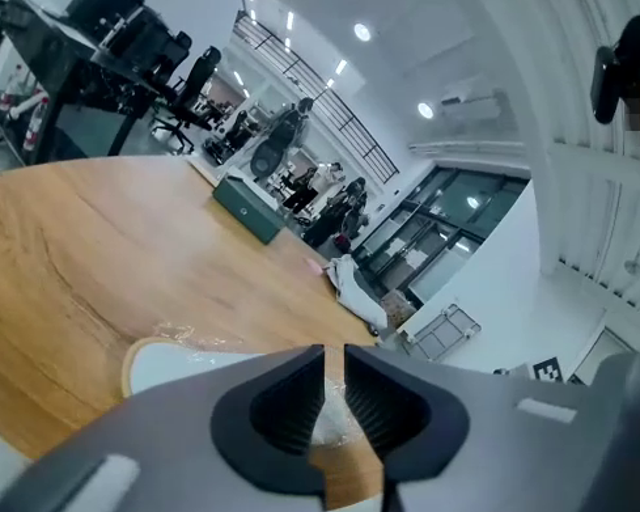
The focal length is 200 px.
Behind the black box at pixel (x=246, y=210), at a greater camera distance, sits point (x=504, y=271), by 1.82 m.
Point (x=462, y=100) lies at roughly 3.05 m from the camera.
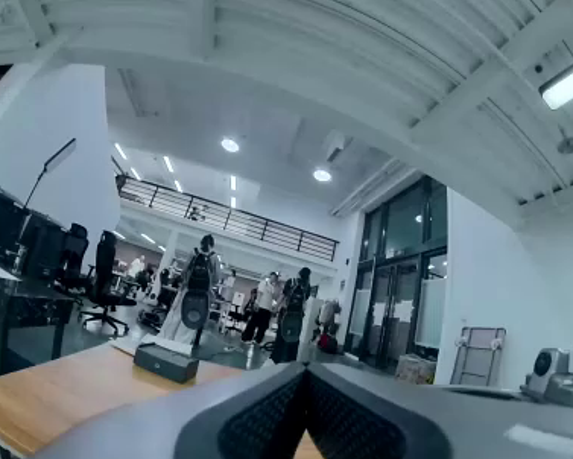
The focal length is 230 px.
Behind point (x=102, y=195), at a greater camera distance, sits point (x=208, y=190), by 3.36 m.
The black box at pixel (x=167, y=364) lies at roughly 0.77 m from the camera.
